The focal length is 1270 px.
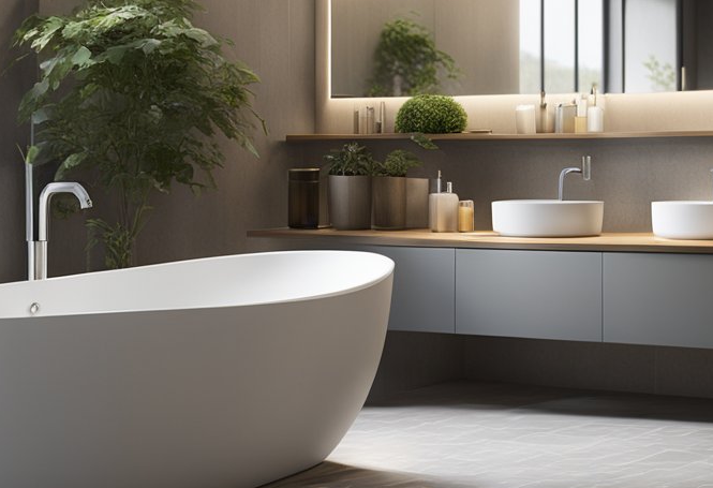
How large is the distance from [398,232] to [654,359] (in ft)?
4.33

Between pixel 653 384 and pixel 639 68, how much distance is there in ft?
4.78

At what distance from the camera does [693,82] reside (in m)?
5.64

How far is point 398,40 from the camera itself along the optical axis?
6.37 metres

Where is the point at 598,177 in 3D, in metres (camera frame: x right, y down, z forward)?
(1.13, -0.31, 5.94)

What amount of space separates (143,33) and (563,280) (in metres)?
1.96

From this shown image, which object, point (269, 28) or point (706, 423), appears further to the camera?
point (269, 28)

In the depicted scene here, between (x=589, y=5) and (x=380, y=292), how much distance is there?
7.39 feet

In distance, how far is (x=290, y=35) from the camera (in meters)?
6.42

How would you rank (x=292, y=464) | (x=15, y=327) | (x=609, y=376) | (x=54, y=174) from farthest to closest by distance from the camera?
(x=609, y=376), (x=54, y=174), (x=292, y=464), (x=15, y=327)

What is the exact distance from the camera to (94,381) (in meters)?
3.20

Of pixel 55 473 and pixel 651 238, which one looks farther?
pixel 651 238

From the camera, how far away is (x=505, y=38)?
20.0ft

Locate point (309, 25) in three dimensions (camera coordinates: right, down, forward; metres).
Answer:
(-0.24, -1.13, 6.56)

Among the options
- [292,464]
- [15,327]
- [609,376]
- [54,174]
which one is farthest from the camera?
[609,376]

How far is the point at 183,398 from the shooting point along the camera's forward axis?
3.45 metres

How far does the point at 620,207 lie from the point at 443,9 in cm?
131

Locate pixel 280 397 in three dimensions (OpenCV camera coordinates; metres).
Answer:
(-0.23, 0.46, 3.83)

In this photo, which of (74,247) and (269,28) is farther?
(269,28)

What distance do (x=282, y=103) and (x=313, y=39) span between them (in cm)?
46

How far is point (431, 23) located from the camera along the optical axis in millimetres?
6294

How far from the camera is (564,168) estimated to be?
6.01 meters

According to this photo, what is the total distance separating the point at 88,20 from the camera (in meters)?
4.70
